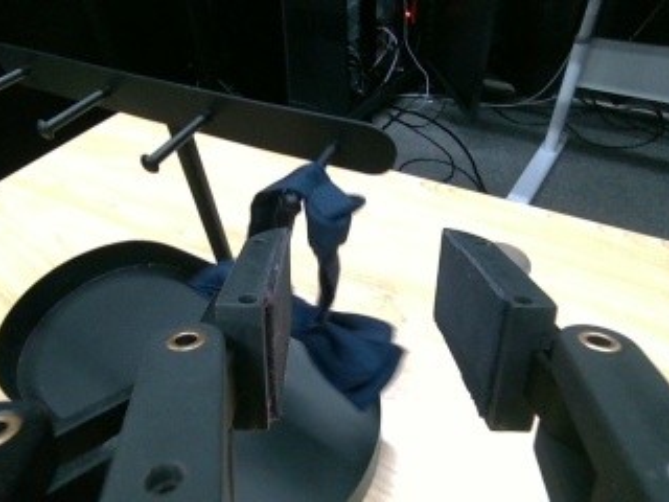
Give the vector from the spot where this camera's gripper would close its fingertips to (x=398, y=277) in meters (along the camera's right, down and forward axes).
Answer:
(0.045, 0.015, 0.260)

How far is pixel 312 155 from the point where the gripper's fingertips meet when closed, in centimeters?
9.9

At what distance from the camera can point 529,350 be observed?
7.6 cm

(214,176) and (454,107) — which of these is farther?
(454,107)

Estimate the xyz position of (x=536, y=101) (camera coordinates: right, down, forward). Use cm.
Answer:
(78.6, -58.4, 177.5)

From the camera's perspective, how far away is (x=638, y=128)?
1.647 metres

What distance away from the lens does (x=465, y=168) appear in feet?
5.131

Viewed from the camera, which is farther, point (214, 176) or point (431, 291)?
point (214, 176)

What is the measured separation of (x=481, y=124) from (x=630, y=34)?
0.528 m

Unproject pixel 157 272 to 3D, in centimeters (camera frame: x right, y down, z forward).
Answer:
(-15.3, 1.9, 39.1)

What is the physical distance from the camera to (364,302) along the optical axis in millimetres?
356

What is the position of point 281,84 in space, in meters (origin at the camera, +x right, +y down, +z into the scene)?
(-0.169, -0.526, 1.433)

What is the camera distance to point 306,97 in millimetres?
1476

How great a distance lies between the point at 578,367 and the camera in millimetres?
63

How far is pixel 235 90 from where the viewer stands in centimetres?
154.5

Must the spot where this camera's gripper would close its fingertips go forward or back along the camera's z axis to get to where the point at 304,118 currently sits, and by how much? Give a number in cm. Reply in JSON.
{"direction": "forward", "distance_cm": 7.2}

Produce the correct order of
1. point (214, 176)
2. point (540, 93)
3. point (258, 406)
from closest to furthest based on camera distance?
point (258, 406) < point (214, 176) < point (540, 93)

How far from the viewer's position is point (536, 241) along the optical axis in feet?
1.277

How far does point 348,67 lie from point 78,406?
1.466m

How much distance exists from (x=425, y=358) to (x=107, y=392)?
0.223 metres

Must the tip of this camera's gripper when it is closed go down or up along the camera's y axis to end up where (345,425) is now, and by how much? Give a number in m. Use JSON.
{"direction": "down", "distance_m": 0.102}

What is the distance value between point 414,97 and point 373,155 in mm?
1874

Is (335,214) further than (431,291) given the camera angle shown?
No

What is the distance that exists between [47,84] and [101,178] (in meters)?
0.280

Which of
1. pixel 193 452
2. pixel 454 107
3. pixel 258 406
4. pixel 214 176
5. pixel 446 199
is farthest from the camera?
pixel 454 107

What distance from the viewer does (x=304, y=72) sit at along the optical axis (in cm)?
141.1

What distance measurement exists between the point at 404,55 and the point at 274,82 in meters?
0.645
